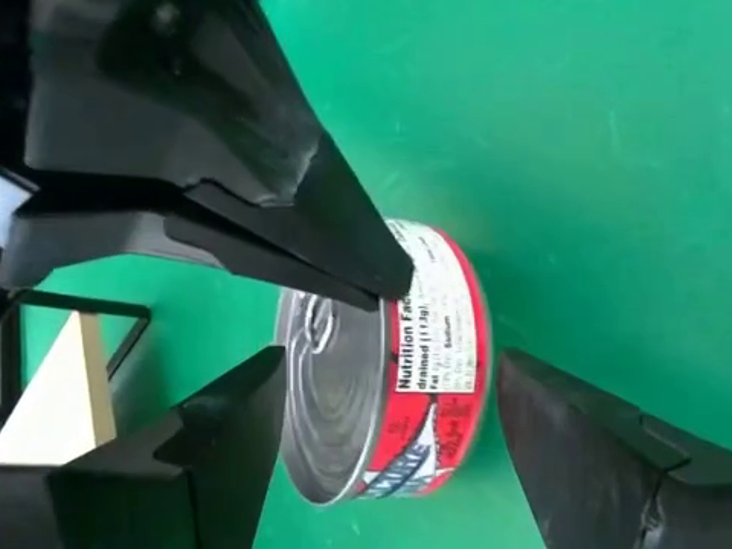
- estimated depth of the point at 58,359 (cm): 29.6
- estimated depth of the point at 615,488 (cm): 6.8
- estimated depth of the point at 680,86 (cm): 13.5
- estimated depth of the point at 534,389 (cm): 8.9
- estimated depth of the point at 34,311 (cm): 48.6
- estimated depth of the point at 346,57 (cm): 23.0
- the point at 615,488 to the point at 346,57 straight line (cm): 21.2
